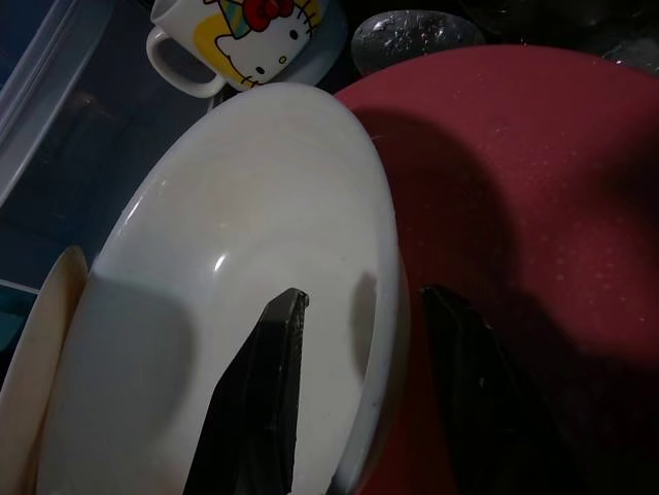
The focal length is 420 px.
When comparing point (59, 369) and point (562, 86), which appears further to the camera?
point (59, 369)

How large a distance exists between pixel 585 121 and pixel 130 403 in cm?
19.2

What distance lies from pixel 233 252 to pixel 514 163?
0.12 m

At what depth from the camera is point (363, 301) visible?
0.457 ft

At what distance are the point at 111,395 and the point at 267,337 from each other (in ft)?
0.42

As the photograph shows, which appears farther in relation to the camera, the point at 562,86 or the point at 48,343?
the point at 48,343

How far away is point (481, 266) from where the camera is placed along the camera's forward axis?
0.401ft

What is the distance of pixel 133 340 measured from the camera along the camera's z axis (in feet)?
0.61

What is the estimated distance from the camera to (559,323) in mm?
103

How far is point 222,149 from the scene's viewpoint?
168mm

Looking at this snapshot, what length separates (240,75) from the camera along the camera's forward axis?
0.24 metres

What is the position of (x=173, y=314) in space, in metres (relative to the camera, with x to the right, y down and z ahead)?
(-0.073, 0.032, 0.193)

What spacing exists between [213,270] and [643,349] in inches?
6.35

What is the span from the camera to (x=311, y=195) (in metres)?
0.15

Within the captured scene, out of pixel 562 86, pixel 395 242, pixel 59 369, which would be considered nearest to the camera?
pixel 395 242

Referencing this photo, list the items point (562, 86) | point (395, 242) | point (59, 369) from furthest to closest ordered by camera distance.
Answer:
point (59, 369), point (562, 86), point (395, 242)

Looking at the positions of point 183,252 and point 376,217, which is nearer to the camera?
point 376,217

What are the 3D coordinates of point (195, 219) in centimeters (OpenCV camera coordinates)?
(-6.2, -1.1, 18.8)

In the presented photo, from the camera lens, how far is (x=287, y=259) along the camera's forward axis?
0.567 feet

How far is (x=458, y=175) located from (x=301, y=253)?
67 mm

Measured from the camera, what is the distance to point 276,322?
0.09 metres

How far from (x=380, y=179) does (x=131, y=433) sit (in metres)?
0.15

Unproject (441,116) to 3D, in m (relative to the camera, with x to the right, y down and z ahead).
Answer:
(0.036, -0.043, 0.141)
